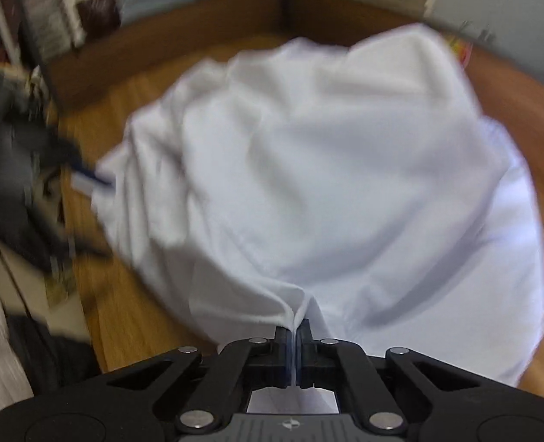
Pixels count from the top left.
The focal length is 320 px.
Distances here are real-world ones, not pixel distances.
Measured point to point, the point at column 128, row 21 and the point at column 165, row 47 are 112 mm apart.
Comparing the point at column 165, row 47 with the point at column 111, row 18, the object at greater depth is the point at column 165, row 47.
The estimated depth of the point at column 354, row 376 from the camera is 68 mm.
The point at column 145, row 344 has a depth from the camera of 277 mm.
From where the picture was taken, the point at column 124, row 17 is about 547 mm away.
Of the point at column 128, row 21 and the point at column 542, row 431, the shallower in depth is the point at column 542, row 431.
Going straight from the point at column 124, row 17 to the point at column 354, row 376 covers 757 mm.
